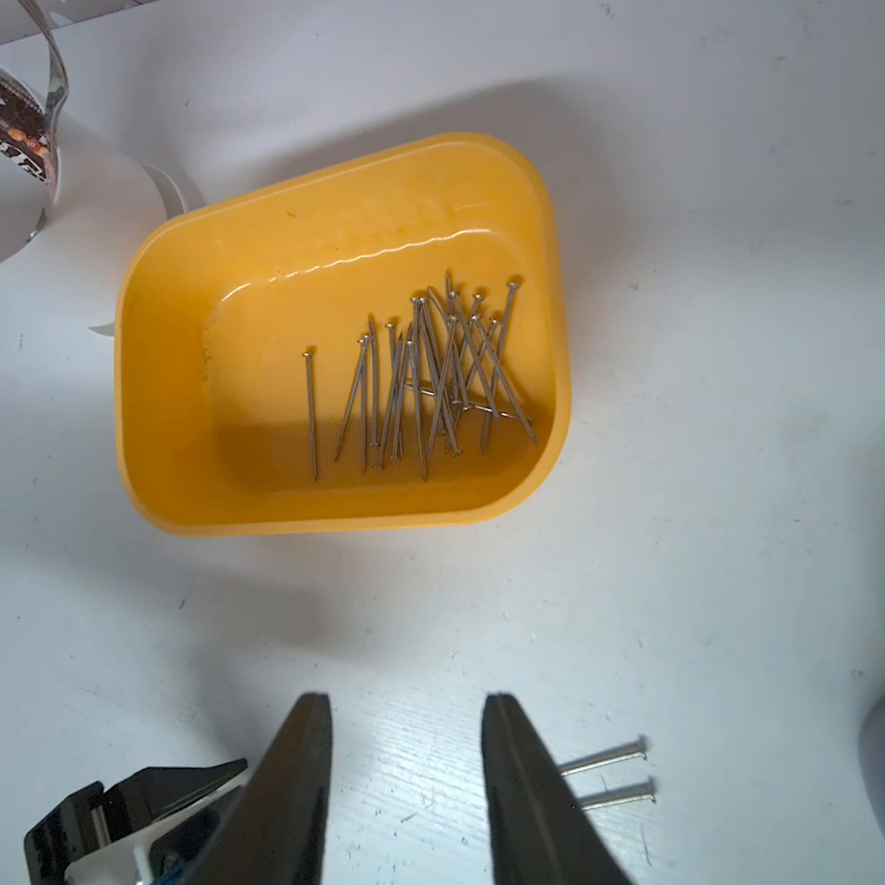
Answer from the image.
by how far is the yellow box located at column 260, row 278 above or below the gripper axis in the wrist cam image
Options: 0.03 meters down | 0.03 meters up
0.03 meters up
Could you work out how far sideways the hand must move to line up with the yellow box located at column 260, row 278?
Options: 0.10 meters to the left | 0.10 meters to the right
0.10 meters to the left
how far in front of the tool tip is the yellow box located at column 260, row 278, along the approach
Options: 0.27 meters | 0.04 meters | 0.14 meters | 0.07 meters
0.27 meters
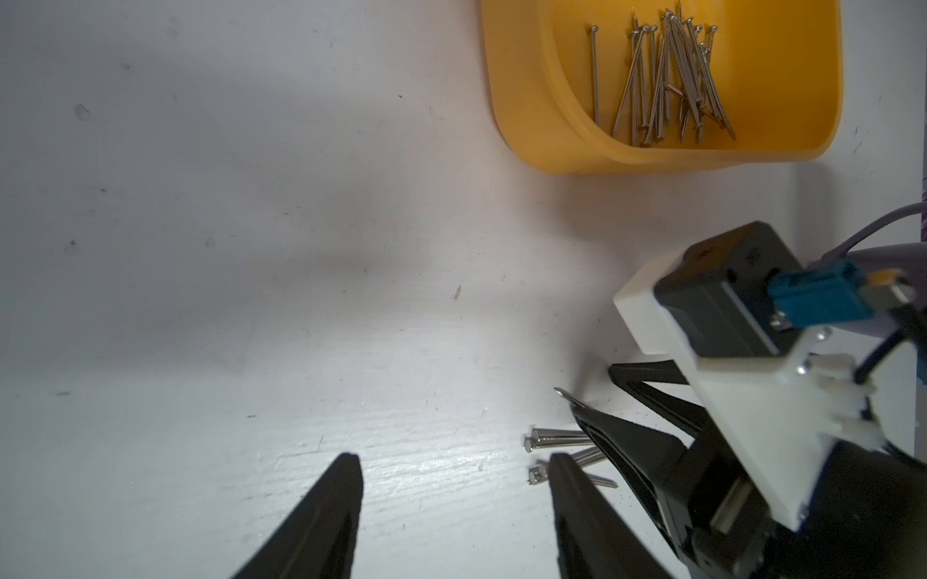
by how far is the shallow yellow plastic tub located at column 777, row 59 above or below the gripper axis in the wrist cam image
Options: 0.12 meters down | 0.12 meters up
0.12 meters up
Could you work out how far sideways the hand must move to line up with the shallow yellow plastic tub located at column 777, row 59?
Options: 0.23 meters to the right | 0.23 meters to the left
0.23 meters to the right
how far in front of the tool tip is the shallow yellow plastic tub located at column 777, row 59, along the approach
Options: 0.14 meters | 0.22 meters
0.22 meters
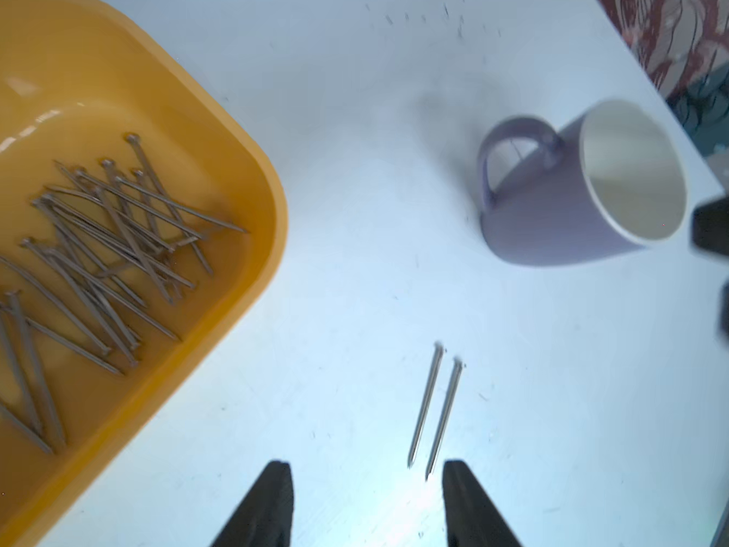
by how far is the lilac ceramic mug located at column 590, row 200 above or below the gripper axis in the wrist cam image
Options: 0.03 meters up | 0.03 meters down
0.03 meters up
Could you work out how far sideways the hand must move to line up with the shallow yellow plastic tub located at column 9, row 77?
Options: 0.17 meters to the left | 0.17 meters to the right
0.17 meters to the left
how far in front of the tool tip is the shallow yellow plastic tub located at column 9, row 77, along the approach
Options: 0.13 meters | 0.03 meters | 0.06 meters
0.13 meters
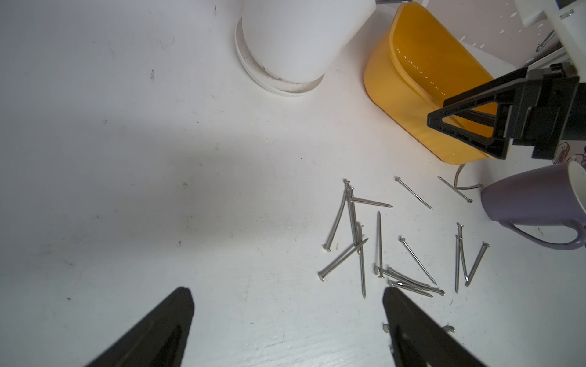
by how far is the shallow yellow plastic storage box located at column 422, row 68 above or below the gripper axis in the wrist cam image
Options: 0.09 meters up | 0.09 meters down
0.09 meters up
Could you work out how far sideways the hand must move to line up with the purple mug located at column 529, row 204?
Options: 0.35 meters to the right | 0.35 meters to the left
0.35 meters to the right
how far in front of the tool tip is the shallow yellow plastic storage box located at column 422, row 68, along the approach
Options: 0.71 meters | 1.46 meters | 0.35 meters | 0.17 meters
0.35 meters
